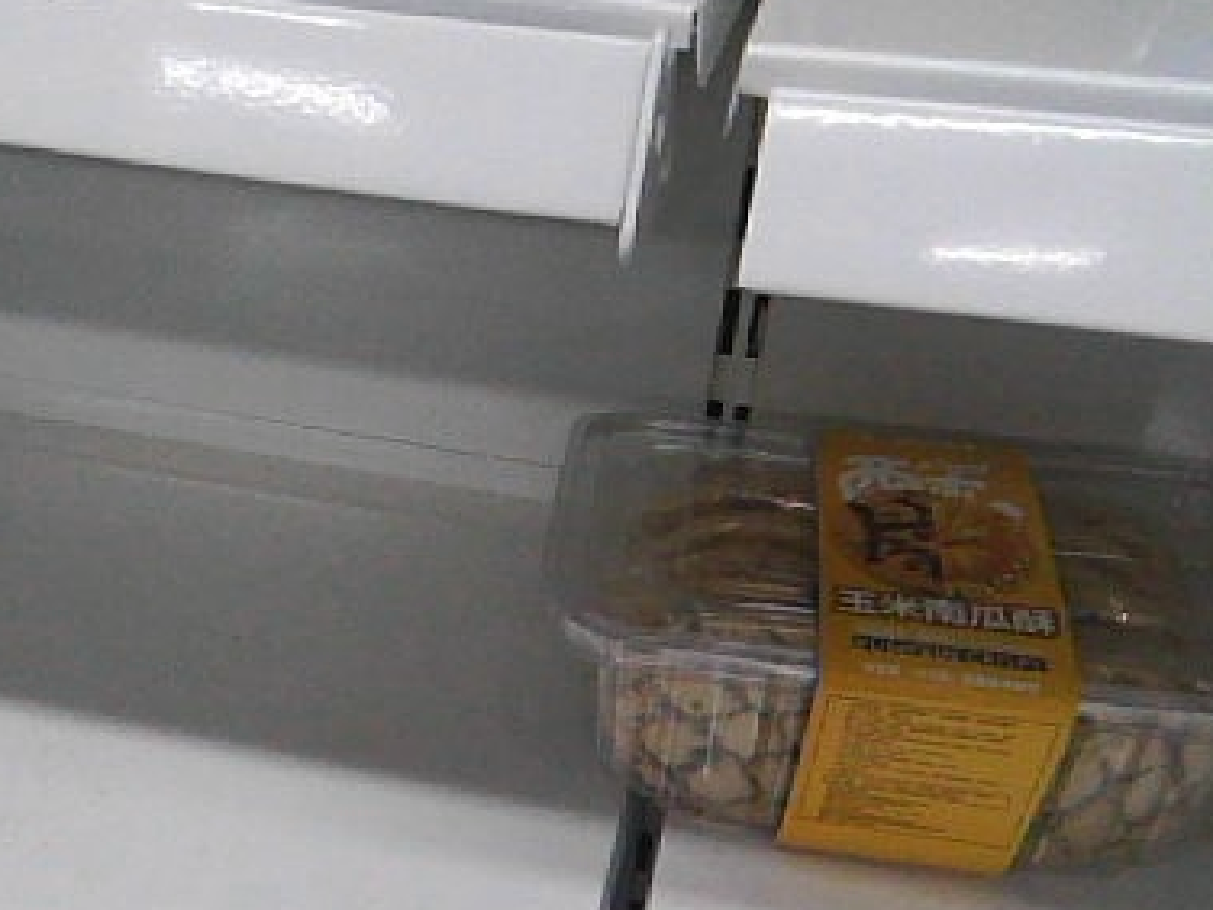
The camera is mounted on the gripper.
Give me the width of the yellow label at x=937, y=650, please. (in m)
Around 0.072m
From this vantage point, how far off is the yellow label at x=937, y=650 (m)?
Around 0.469m
